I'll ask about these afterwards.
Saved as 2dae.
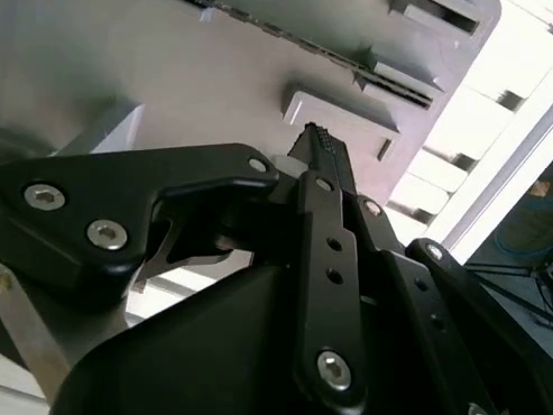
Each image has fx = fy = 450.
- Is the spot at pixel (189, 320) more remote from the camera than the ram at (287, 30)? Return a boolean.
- false
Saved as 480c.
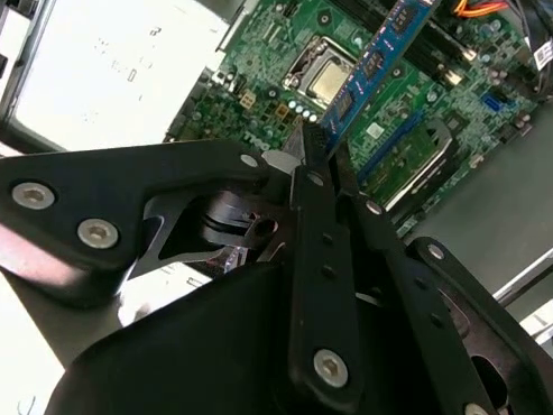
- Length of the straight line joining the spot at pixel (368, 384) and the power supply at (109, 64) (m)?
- about 0.210 meters
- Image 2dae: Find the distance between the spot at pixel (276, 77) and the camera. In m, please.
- about 0.214 meters
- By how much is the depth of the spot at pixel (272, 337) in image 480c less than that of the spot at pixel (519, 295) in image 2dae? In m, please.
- 1.207 meters
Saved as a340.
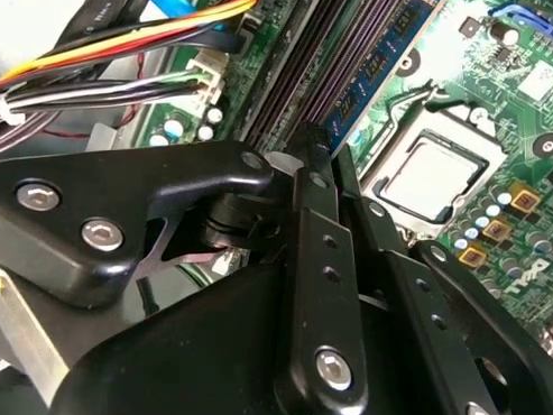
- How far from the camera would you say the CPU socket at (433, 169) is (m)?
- about 0.189 meters
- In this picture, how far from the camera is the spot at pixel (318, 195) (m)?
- about 0.118 meters
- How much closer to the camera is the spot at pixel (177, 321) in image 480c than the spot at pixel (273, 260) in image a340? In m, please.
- 0.033 meters
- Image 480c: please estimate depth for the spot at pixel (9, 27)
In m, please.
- about 0.209 meters
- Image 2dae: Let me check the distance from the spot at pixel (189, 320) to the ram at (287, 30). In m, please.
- about 0.165 meters
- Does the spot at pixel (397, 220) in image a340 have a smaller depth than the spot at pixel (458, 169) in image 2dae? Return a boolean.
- true
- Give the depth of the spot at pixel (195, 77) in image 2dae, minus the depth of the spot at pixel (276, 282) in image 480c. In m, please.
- 0.127 meters
